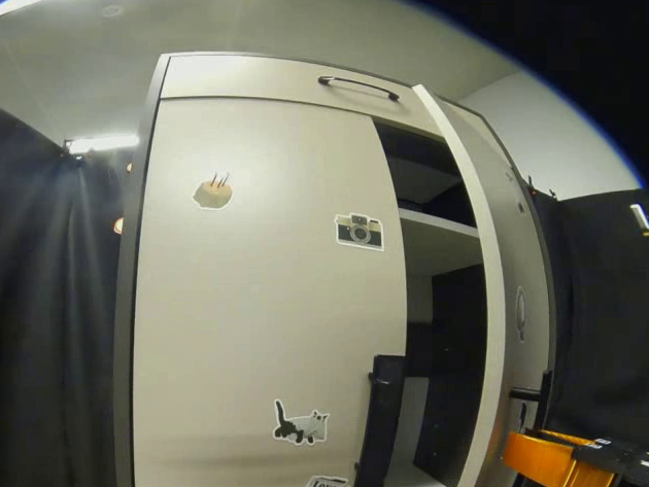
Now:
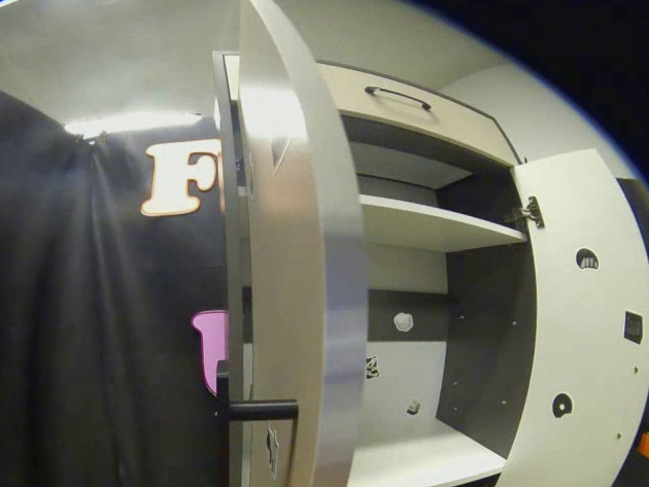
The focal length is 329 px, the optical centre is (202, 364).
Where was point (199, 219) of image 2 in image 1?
hidden
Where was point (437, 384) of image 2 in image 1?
[419, 426]
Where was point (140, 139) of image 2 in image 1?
[124, 156]
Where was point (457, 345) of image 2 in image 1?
[440, 382]
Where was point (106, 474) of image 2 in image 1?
[59, 483]
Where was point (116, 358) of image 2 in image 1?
[78, 376]
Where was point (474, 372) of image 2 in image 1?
[457, 414]
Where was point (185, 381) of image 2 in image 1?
hidden
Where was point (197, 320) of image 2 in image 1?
hidden
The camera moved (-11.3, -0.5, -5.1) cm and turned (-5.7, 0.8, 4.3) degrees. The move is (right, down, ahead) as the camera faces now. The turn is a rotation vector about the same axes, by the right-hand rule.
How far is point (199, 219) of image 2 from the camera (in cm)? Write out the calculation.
Same point in image 1: hidden, so can't triangulate
Depth by eye ~ 86.9 cm
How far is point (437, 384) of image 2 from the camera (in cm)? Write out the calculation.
Same point in image 1: (419, 426)
Lens distortion: too large to triangulate
Depth by eye ~ 63.1 cm
